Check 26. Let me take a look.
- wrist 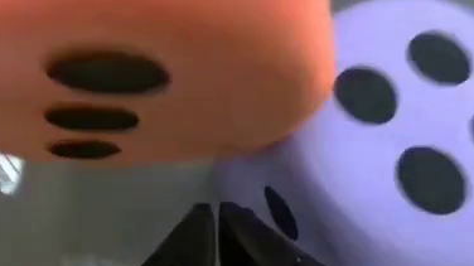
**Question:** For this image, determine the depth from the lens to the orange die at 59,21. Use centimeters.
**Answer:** 5.1

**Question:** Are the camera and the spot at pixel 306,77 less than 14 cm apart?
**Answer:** yes

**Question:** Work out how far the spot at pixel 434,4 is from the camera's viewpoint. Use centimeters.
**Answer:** 12.5

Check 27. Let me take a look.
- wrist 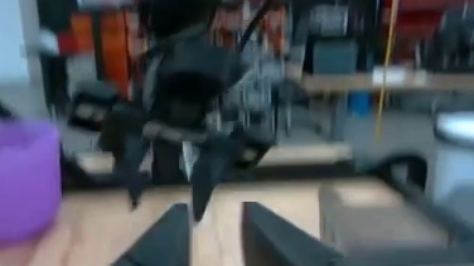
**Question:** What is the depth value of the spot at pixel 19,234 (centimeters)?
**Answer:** 49.6

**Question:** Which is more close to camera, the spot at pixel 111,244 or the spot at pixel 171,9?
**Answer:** spot at pixel 171,9

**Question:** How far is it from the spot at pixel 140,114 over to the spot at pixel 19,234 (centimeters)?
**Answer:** 30.8

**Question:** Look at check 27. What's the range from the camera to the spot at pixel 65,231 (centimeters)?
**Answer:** 53.9

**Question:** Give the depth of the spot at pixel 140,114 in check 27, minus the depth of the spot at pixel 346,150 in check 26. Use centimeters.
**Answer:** 22.4

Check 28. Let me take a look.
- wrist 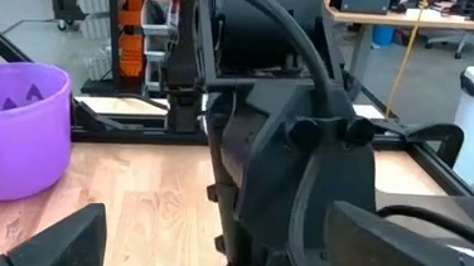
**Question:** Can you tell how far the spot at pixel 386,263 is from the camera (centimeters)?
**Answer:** 8.3

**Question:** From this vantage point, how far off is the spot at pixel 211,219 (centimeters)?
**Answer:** 49.8

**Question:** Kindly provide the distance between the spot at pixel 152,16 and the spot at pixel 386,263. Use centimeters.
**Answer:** 247.9

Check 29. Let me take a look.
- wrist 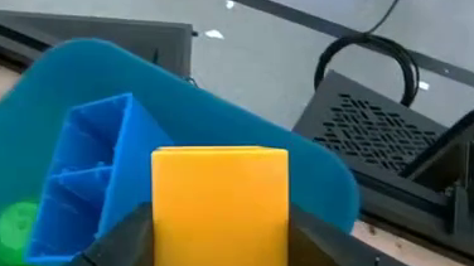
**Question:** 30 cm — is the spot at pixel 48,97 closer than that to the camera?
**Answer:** yes

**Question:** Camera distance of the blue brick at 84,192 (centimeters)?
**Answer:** 14.0

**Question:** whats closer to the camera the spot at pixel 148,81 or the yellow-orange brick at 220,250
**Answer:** yellow-orange brick at 220,250

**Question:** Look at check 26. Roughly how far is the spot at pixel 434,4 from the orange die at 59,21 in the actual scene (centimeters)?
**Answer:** 10.9

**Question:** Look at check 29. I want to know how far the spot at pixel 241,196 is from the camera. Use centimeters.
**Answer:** 9.4

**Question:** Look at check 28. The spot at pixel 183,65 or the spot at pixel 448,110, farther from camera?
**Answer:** spot at pixel 448,110

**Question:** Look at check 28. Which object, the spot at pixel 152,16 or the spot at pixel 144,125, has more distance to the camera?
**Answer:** spot at pixel 152,16

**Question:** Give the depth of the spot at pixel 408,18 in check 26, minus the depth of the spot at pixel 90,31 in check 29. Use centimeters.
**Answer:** -57.5

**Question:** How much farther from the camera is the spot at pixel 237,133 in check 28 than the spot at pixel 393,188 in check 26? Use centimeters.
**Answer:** 10.5

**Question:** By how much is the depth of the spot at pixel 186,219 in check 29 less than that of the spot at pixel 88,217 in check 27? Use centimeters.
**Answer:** 49.2

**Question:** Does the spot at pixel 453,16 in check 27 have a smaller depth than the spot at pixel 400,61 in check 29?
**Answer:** no

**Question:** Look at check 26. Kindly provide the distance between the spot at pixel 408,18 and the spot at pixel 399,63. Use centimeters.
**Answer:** 1.6

